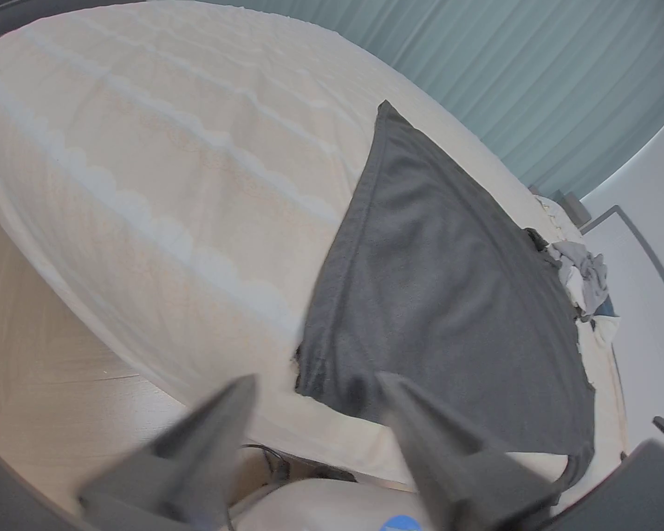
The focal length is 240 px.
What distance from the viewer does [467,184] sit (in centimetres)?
36.7

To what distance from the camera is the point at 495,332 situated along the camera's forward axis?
0.192 m

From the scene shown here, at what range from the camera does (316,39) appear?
54.8cm

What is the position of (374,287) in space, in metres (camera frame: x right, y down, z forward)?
(0.025, 0.013, 0.145)

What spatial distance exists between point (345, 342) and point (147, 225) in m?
0.117

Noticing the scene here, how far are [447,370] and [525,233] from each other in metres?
0.483

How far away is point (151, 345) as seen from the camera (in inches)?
4.72

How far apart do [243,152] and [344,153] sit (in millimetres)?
101

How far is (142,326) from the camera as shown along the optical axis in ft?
0.363

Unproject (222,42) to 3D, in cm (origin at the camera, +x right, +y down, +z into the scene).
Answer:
(-15.1, -31.9, 24.2)

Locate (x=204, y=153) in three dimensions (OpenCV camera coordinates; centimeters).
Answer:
(-8.1, -7.1, 13.2)

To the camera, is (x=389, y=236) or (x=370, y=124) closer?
(x=389, y=236)

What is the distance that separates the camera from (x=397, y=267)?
0.533 ft

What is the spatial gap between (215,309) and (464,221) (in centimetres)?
28.5

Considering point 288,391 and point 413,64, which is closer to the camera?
point 288,391

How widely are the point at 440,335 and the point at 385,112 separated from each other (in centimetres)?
35.1

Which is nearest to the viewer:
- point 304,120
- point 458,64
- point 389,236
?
point 389,236

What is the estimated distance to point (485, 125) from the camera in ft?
4.103

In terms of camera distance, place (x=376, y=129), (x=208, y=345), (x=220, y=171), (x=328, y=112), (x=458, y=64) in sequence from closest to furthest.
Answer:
(x=208, y=345) < (x=220, y=171) < (x=328, y=112) < (x=376, y=129) < (x=458, y=64)

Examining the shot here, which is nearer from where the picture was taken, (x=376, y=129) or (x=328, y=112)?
(x=328, y=112)

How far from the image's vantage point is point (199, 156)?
0.130 metres

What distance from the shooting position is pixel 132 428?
0.304 meters

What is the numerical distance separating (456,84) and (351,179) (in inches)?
62.09
